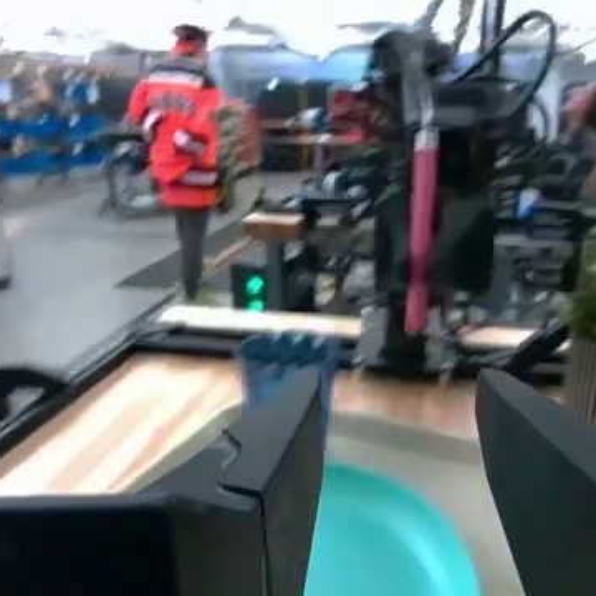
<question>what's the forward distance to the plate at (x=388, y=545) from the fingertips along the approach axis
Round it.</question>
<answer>8 inches.</answer>
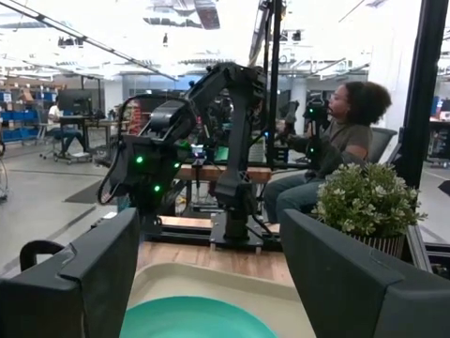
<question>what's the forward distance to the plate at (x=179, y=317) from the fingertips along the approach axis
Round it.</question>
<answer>9 inches.</answer>
